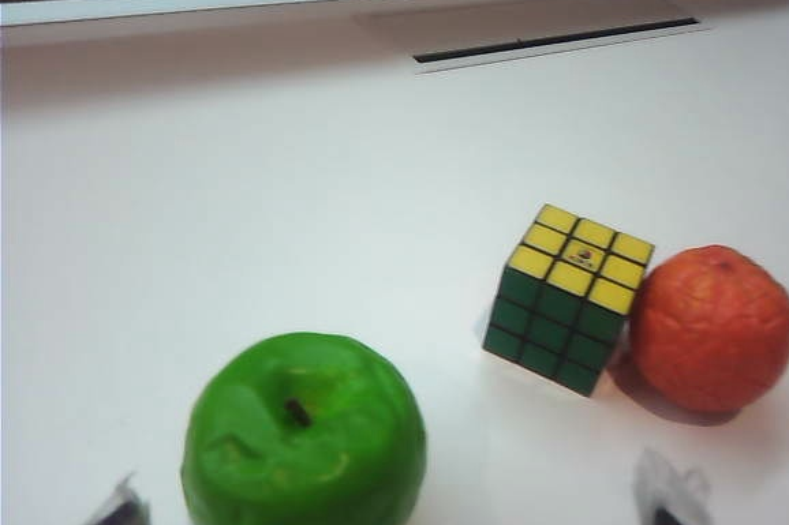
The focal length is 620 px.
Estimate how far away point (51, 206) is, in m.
0.339
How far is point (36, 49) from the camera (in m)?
0.454
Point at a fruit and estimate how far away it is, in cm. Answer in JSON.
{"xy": [714, 327], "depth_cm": 25.7}
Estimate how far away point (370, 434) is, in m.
0.187
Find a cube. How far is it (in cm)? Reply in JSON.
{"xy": [569, 297], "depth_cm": 26.5}
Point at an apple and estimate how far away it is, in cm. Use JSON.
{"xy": [303, 458], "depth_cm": 17.9}
